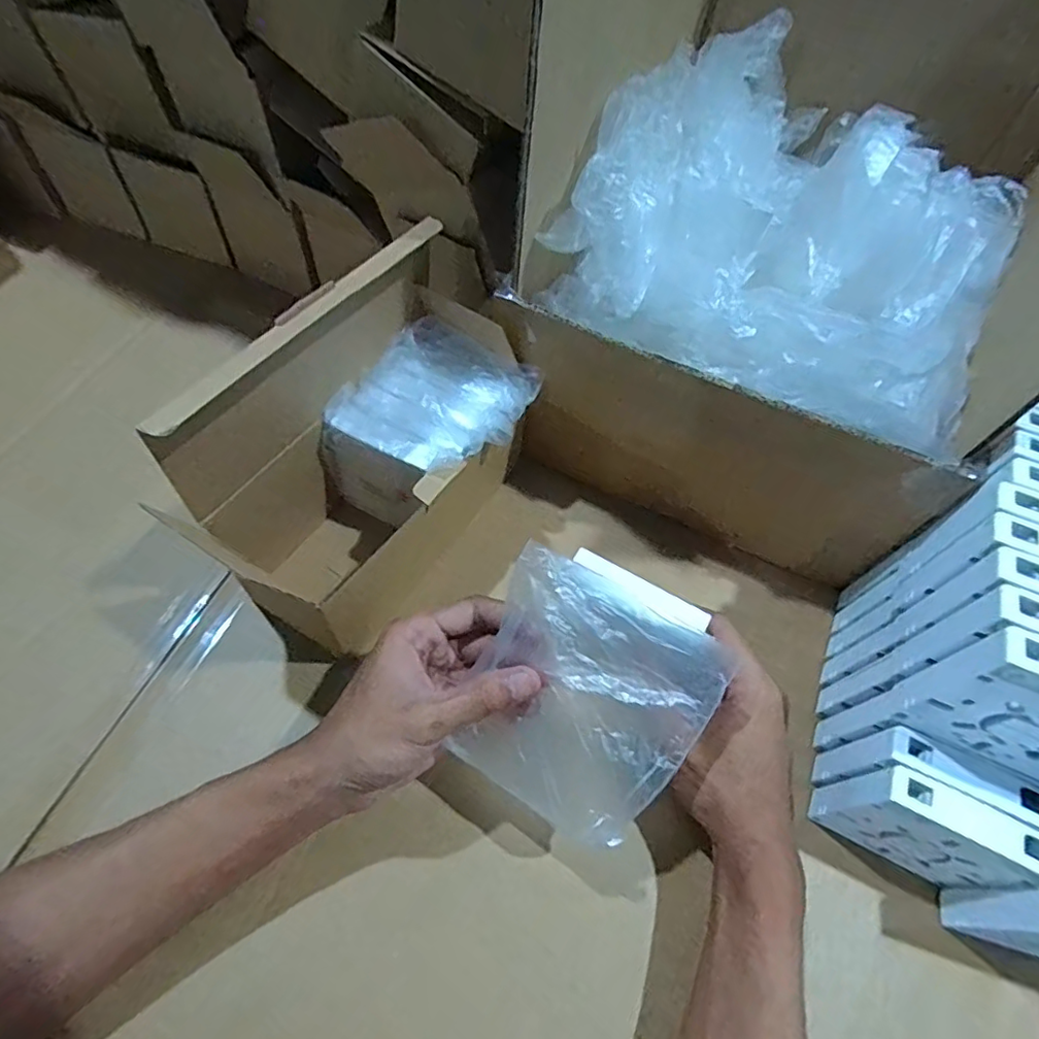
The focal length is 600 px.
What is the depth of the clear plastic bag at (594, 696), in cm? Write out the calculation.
Opposite edges: (651, 584), (531, 812)
Physical span ≈ 13.2 cm
Span in the image = √((651 − 531)² + (812 − 584)²) = 258 px
Depth = focal length × physical span ÷ span in the image = 600 × 13.2 ÷ 258 = 30.7 cm
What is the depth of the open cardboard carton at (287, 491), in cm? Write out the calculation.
Opposite edges: (205, 553), (504, 330)
Physical span ≈ 23.6 cm
Span in the image = √((504 − 205)² + (553 − 330)²) = 373 px
Depth = focal length × physical span ÷ span in the image = 600 × 23.6 ÷ 373 = 38.0 cm
